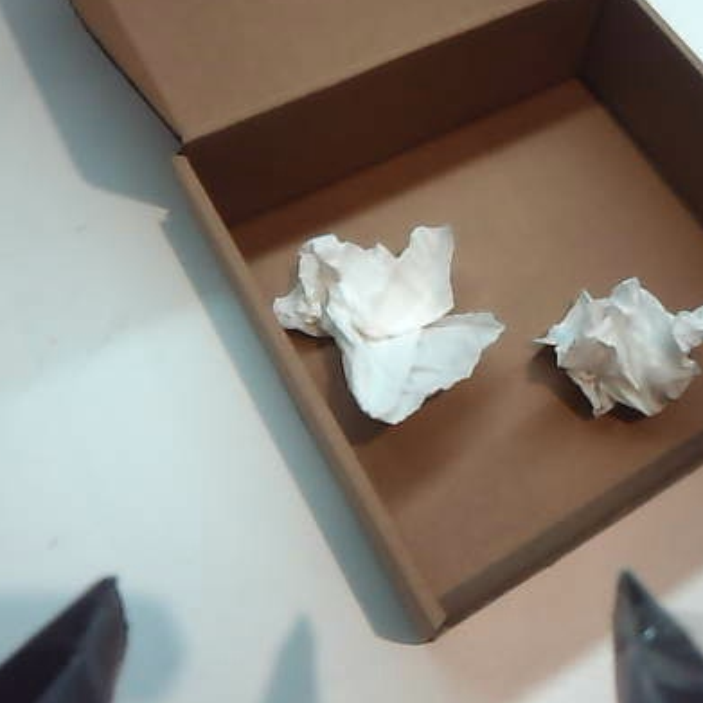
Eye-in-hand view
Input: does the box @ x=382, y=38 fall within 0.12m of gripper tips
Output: no
